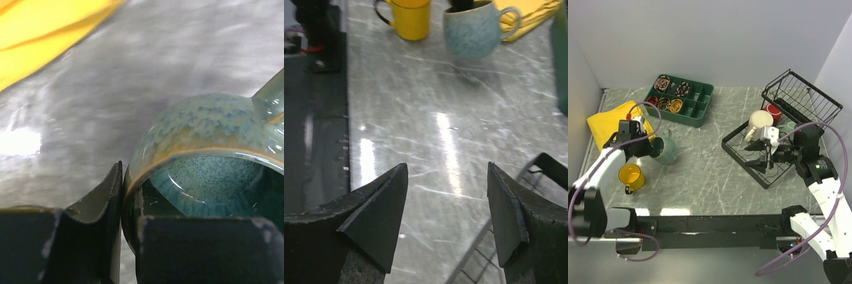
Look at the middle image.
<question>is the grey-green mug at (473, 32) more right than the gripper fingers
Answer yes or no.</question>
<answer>Yes</answer>
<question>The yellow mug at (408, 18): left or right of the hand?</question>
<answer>I'm going with left.</answer>
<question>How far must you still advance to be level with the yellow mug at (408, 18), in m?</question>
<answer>I'd say 0.424 meters.</answer>
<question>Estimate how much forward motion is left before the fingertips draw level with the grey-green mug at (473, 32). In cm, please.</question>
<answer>About 31.7 centimeters.</answer>
